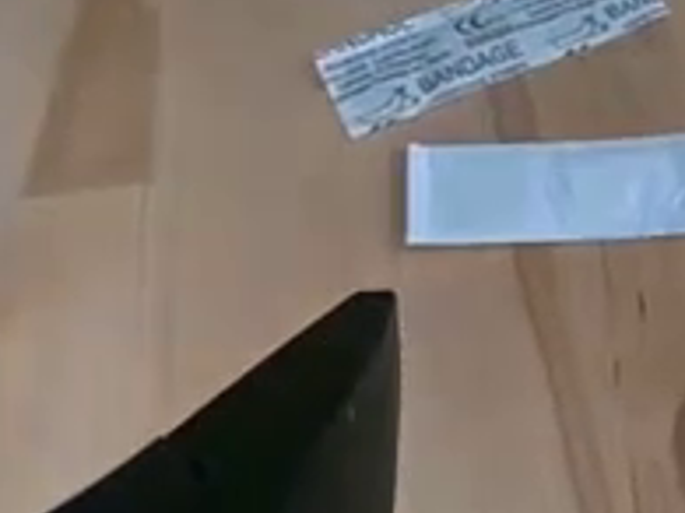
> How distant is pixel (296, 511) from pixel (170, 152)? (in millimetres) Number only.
226
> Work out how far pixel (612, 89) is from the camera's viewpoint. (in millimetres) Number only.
276
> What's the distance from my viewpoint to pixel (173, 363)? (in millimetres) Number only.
257
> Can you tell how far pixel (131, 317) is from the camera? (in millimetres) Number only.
265
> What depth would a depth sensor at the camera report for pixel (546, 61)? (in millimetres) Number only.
284
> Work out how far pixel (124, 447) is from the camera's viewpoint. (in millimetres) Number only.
249
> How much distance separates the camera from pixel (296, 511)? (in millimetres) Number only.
70
